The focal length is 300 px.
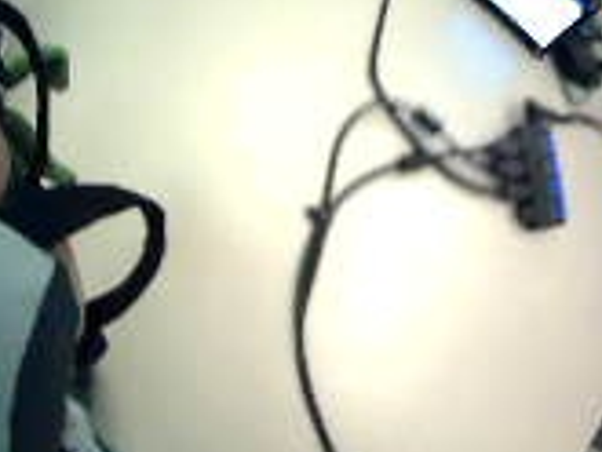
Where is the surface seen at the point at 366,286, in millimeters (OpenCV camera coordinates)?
(40, 38, 182)

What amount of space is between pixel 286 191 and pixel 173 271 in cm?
8.5

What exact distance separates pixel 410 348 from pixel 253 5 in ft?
0.934

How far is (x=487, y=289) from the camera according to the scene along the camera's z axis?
185mm

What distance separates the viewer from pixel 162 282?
169mm

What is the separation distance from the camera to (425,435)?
168 millimetres

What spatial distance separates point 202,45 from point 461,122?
0.692ft

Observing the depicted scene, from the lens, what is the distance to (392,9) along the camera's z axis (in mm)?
214

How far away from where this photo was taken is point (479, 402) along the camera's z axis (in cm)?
17.2

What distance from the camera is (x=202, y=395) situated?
0.533ft

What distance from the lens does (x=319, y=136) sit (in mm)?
191

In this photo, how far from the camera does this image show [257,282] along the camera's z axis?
0.175 m

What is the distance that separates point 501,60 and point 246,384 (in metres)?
0.349

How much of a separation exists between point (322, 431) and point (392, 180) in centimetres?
17.4

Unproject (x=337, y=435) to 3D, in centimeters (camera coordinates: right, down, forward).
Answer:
(1.7, 14.0, 16.8)

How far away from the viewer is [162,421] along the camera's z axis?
161mm

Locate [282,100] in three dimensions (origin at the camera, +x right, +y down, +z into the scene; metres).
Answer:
(-0.014, -0.084, 0.191)

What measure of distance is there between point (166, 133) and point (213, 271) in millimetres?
94
